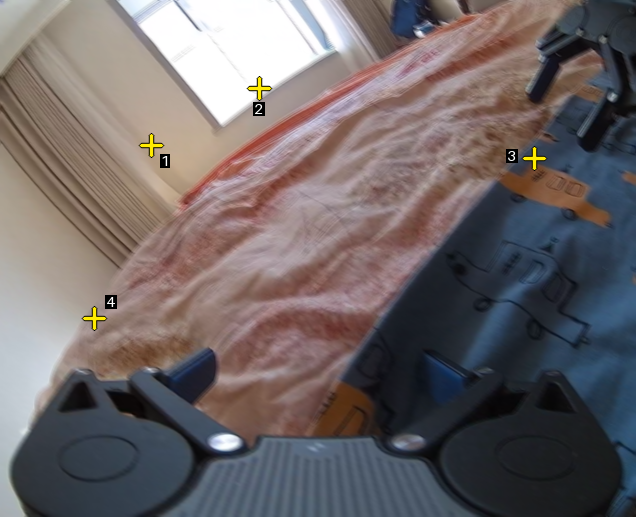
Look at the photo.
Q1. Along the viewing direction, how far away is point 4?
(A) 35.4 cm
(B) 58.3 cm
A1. A

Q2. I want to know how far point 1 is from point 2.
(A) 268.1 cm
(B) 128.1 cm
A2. B

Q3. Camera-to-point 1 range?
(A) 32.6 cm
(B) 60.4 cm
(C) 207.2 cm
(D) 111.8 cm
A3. C

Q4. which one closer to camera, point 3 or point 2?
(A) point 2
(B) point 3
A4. B

